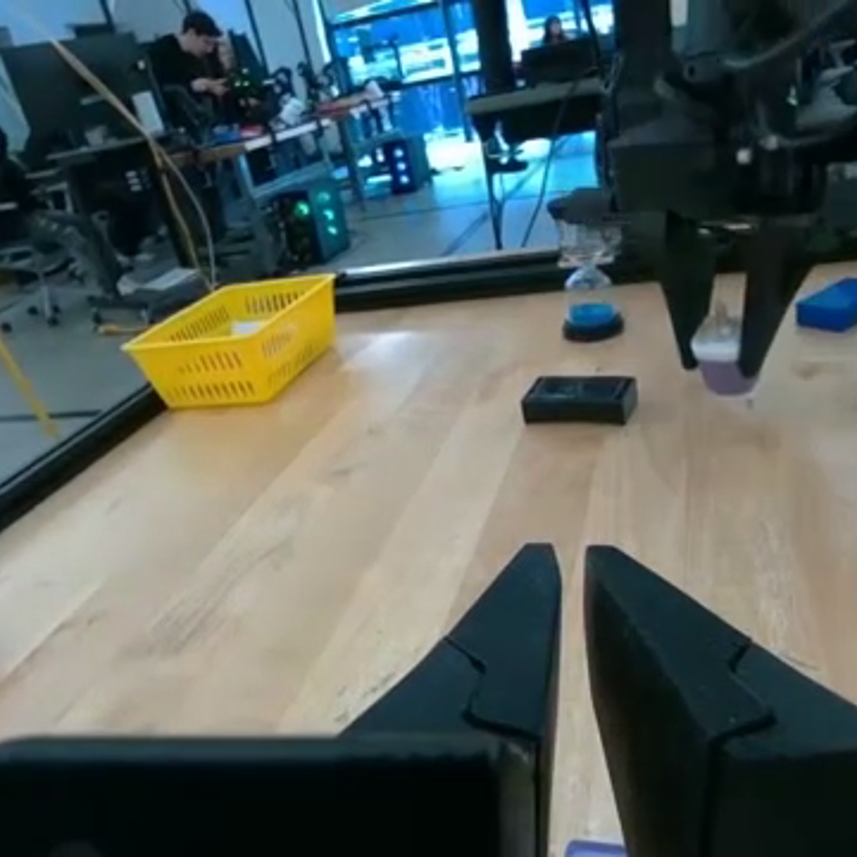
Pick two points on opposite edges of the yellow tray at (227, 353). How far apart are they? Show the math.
Physical size ≈ 15.5 cm
Edges: (135, 359), (333, 333)
Apparent size = √((333 - 135)² + (359 - 333)²) = 200 px
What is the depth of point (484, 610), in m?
0.083
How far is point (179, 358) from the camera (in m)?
0.550
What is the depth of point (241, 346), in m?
0.536
